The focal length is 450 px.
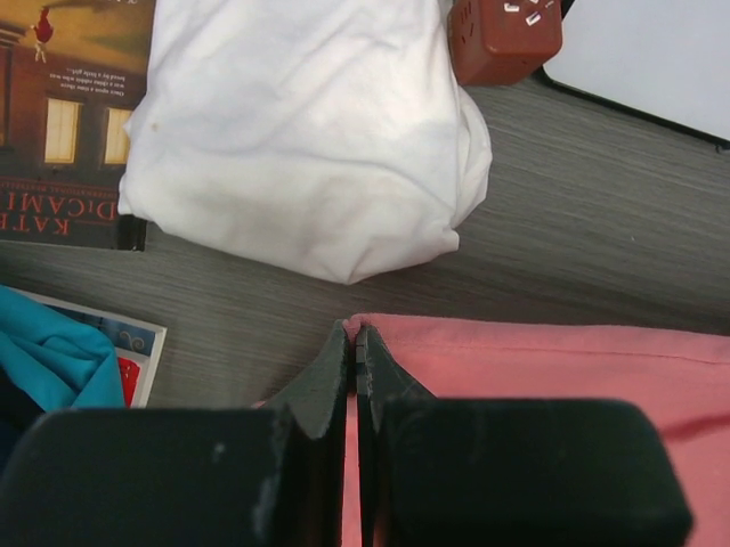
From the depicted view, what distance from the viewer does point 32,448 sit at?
3.2cm

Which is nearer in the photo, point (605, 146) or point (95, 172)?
point (95, 172)

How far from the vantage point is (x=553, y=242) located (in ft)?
1.146

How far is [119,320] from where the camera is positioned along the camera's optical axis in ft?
0.963

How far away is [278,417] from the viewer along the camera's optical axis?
1.35 inches

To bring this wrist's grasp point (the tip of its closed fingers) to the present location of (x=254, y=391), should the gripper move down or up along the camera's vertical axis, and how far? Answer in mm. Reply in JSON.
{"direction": "down", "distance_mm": 66}

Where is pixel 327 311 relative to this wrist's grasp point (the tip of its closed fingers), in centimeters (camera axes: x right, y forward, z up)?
(-2.5, 18.1, -0.8)

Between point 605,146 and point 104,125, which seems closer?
point 104,125

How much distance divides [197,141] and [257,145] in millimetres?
35

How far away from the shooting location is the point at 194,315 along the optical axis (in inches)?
12.57

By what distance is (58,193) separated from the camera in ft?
0.946

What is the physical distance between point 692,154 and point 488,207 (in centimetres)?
18.0

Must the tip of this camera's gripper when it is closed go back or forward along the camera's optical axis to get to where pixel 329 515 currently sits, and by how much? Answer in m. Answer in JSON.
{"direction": "back", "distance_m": 0.084}

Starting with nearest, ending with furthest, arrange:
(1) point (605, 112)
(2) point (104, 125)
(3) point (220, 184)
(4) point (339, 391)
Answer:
(4) point (339, 391)
(3) point (220, 184)
(2) point (104, 125)
(1) point (605, 112)

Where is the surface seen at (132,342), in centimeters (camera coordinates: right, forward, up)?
(-15.4, 29.4, -4.4)

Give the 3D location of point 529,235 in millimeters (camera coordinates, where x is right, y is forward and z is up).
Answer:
(127, 347, 32)

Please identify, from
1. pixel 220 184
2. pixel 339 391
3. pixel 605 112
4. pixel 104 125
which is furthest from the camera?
pixel 605 112

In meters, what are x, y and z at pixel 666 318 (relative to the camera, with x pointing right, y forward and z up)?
(0.247, 0.364, -0.035)

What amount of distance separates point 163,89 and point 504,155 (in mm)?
243

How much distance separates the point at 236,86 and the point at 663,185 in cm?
33.6

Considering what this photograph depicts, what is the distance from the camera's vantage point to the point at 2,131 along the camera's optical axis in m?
0.280

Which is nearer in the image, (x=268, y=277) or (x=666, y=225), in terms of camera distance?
(x=268, y=277)

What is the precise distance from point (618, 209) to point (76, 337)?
397 mm

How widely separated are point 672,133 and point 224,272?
36.9 cm

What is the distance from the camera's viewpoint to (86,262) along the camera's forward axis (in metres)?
0.309

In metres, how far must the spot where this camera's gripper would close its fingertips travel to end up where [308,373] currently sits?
0.050

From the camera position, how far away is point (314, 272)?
1.014ft
